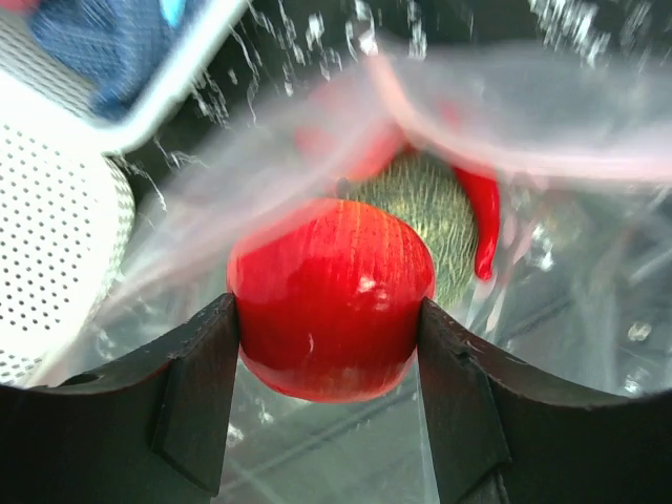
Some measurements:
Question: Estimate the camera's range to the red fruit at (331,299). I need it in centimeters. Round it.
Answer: About 12 centimeters.

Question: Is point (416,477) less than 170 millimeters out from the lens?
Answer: No

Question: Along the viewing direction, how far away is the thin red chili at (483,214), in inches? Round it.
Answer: Roughly 10 inches.

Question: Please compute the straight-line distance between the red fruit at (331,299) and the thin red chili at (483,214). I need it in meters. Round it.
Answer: They're about 0.16 meters apart.

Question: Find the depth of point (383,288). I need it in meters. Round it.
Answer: It's roughly 0.12 meters from the lens.

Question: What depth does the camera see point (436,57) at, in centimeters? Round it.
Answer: Around 36 centimeters.

